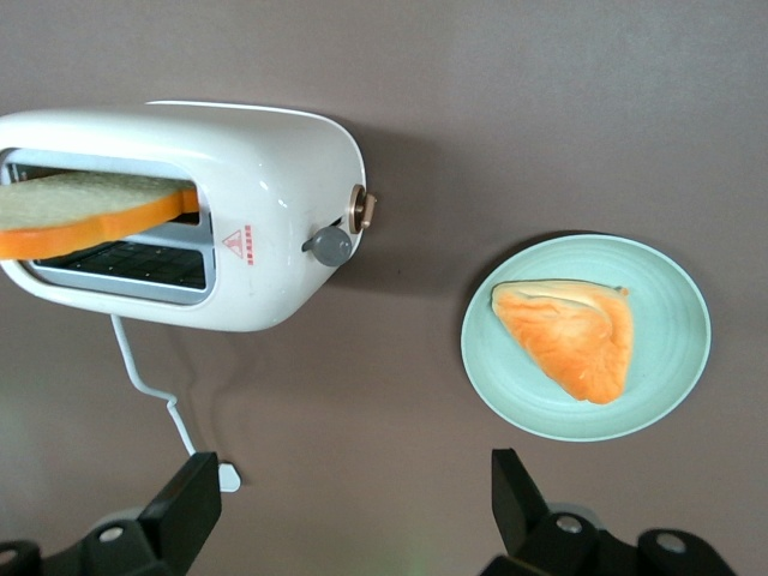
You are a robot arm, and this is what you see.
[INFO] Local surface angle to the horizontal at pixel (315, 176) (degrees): 88
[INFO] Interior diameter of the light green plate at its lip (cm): 19
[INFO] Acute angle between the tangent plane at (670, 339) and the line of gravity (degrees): 77
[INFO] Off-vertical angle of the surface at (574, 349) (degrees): 89
